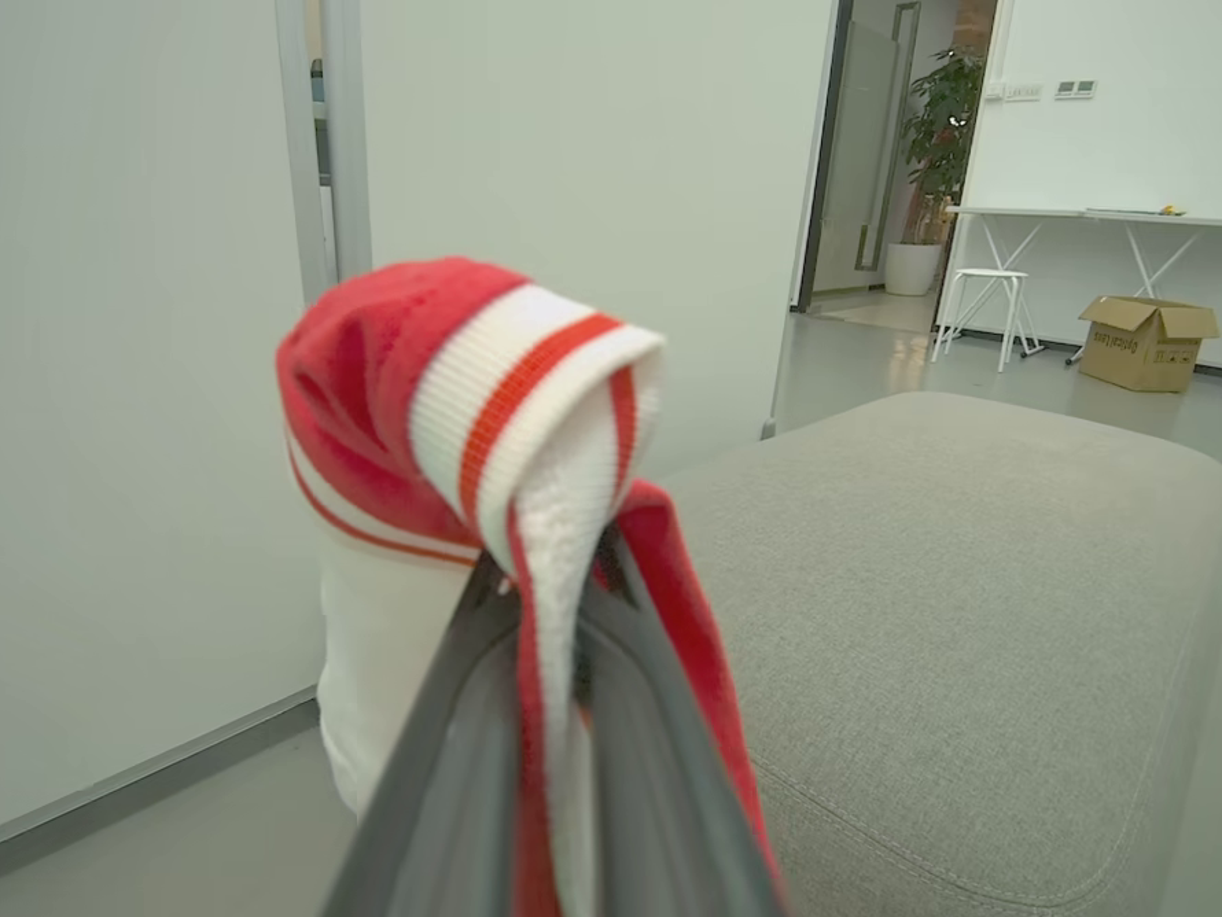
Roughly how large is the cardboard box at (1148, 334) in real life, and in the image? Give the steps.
Real size ≈ 35.5 cm
Endpoints: (1144, 391), (1151, 299)
Apparent size = √((1151 - 1144)² + (391 - 299)²) = 92 px
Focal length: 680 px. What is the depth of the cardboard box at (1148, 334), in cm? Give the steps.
Depth = focal length × real size / apparent size = 680 × 35.5 / 92 = 262.4 cm
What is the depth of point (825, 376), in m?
2.85
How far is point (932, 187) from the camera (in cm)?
434.4
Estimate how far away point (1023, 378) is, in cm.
283.2
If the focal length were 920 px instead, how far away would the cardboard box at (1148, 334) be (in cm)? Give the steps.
Depth = focal length × real size / apparent size = 920 × 35.5 / 92 = 355.0 cm
